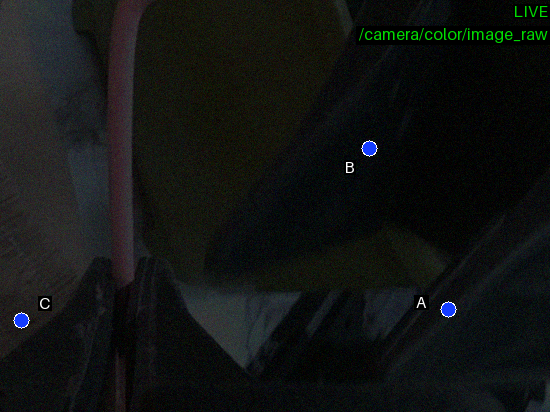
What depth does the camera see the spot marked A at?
5.1 inches
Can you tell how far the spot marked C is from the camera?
6.9 inches
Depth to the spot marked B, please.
7.2 inches
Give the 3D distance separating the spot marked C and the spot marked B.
4.4 inches
